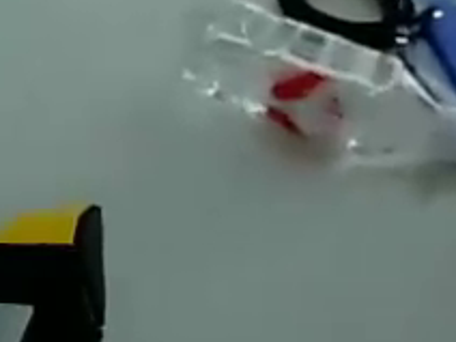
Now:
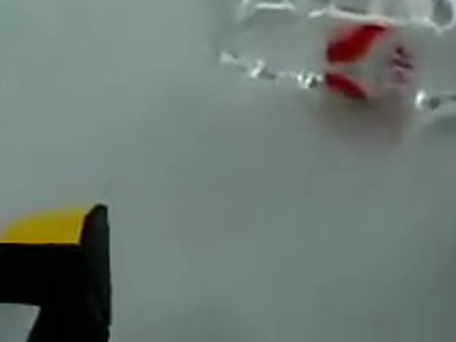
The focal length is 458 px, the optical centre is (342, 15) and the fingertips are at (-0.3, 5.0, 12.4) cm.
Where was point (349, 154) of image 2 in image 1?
[292, 188]
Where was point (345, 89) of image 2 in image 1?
[286, 125]
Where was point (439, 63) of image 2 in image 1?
[370, 118]
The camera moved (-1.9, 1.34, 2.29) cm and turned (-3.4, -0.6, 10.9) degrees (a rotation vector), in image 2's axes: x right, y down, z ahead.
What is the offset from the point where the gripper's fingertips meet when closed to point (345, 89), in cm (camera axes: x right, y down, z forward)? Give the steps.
In image 1: (286, 125)
Lens distortion: small
With the camera's turn undone = (286, 125) rotated by (3.4, 0.6, -10.9) degrees = (310, 105)
Shift in x = 310 - 345 = -35 px
Pixels from centre = 310 - 342 = -32 px
Depth = (focal length * move right - pixels from centre * move ahead) / shift = (458 * (-1.9) - (-32) * 2.29) / (-35) = (-870.2 - (-73.28)) / (-35) = -796.92 / (-35) = 22.8 cm
Right of the camera = (x - centre x) * depth / focal length = (345 - 342) * 22.8 / 458 = 0.1 cm
Down from the camera = (y - centre y) * depth / focal length = (89 - 15) * 22.8 / 458 = 3.7 cm
Offset = (right, down, depth) - fingertips = (0.1, 3.7, 22.8) - (-0.3, 5.0, 12.4) = (0.4, -1.3, 10.4) cm
Would closing now pinch that exact spot? no
